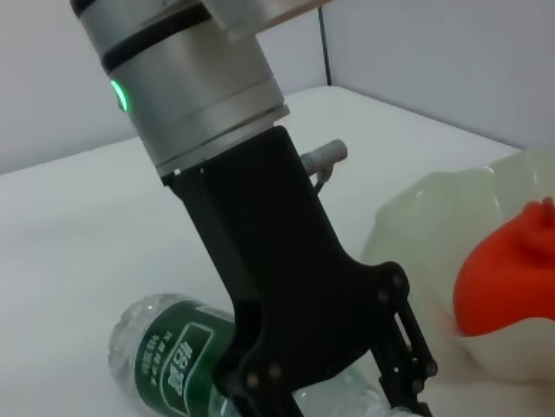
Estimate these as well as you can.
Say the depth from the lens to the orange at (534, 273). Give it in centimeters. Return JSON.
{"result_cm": 41.3}
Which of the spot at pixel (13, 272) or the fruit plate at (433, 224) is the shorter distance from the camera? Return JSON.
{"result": "fruit plate at (433, 224)"}
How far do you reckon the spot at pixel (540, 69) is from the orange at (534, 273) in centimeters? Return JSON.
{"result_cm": 29.2}
